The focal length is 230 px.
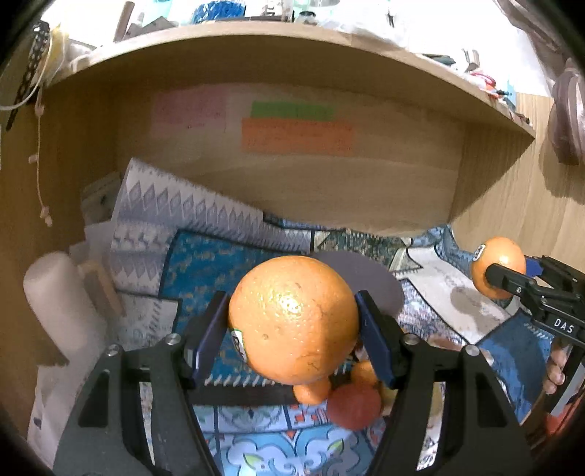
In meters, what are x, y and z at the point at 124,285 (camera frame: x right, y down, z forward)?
(-0.228, 0.066, 0.237)

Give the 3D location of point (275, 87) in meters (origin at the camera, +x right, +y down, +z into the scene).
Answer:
(-0.030, -0.252, 0.323)

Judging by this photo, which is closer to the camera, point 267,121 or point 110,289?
point 110,289

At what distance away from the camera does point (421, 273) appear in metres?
0.402

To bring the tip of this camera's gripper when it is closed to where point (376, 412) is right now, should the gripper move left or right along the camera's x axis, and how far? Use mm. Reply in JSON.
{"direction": "right", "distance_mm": 74}

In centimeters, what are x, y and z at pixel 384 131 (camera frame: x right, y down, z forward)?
(18.0, -20.4, 38.3)

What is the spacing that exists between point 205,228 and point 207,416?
222 mm

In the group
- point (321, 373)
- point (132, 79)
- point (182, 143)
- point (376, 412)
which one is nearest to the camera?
point (321, 373)

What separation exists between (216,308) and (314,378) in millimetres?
52

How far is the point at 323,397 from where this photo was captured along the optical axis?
0.170 m

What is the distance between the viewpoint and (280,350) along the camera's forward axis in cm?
7.9

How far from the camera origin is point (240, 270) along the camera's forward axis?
13.36 inches

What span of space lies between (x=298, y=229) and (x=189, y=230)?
218 millimetres

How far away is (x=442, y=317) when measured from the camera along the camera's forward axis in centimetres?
28.6

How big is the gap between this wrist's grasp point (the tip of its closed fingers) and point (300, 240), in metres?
0.301

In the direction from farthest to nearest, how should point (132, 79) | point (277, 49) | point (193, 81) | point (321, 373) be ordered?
point (193, 81)
point (132, 79)
point (277, 49)
point (321, 373)

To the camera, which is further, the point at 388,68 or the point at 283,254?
the point at 283,254

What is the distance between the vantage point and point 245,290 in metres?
0.094

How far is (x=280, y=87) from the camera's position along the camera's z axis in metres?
0.324

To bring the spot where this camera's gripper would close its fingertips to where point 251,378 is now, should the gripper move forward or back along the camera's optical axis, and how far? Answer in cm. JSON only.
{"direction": "forward", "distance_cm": 7.1}

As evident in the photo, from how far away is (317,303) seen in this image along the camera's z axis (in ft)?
0.276

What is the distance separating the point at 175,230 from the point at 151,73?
0.220m

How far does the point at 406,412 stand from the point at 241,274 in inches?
12.81

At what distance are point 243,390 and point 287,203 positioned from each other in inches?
12.86

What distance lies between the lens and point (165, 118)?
312 millimetres

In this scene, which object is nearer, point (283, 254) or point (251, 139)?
point (251, 139)

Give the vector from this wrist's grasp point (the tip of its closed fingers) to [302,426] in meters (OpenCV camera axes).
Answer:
(0.009, 0.141, 0.021)
